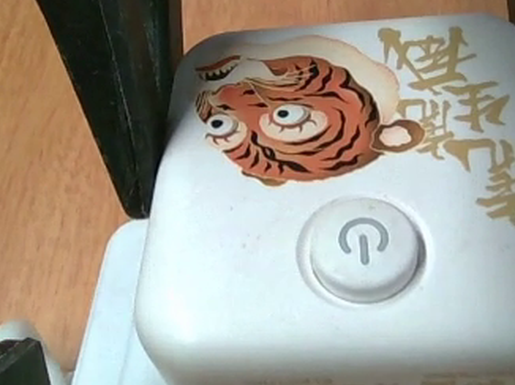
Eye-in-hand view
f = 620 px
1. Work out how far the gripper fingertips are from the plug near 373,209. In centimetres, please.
3.5 centimetres
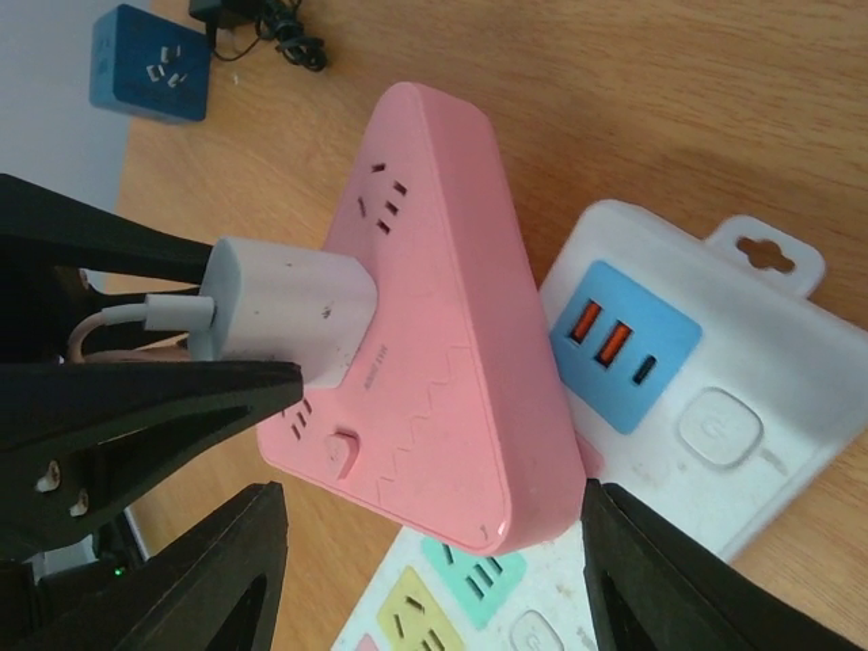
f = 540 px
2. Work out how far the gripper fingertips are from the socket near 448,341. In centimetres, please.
5.0 centimetres
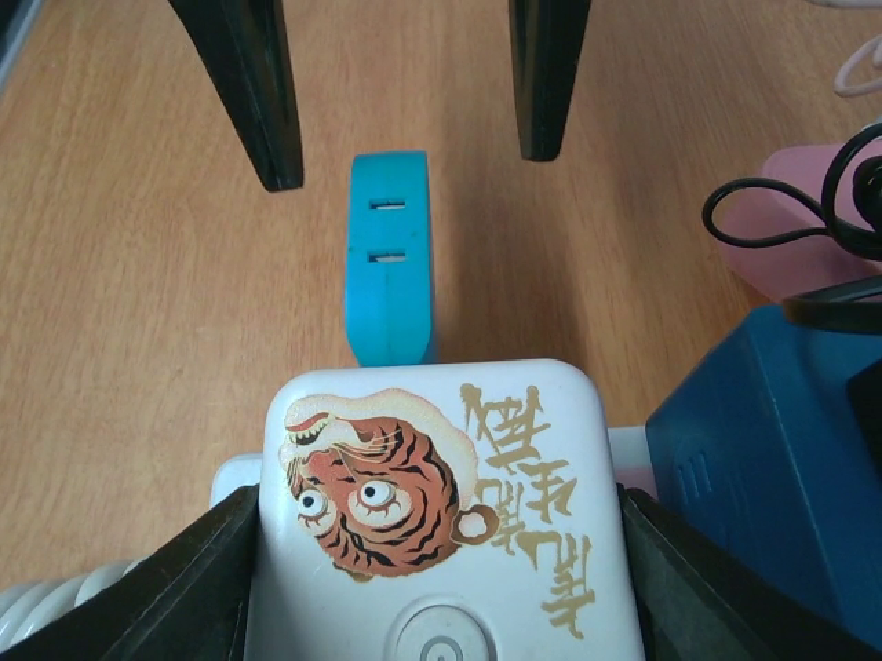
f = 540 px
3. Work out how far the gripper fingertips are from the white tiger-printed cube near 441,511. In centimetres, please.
1.7 centimetres
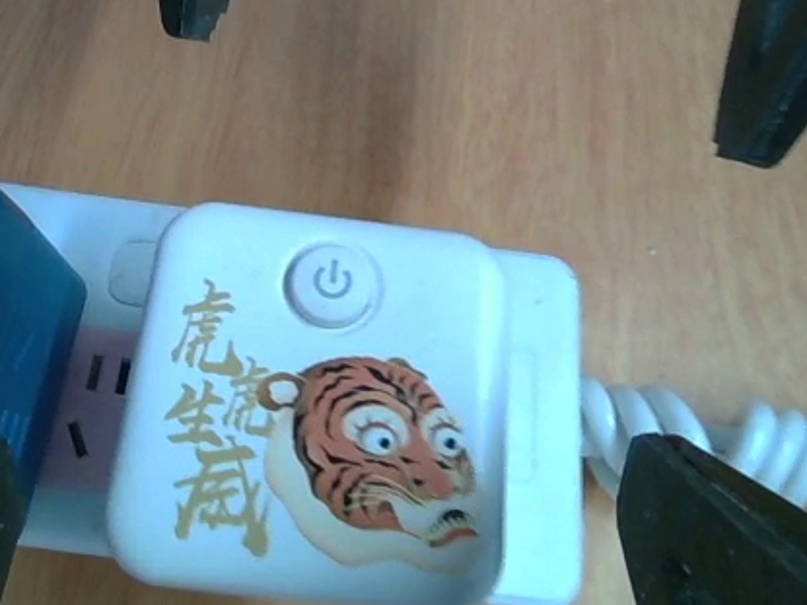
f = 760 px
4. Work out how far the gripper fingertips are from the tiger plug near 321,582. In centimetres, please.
1.7 centimetres
